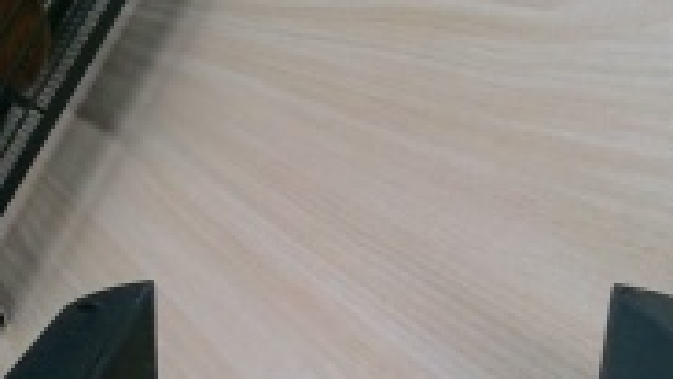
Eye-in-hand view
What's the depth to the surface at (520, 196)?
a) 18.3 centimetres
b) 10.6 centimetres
a
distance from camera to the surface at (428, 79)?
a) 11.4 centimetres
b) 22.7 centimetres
b
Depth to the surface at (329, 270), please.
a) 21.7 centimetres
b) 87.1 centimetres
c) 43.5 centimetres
a
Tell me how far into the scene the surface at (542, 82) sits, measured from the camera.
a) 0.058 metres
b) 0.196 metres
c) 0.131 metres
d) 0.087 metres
b
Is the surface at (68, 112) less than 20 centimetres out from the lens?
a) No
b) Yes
a
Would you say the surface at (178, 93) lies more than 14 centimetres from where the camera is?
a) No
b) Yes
b
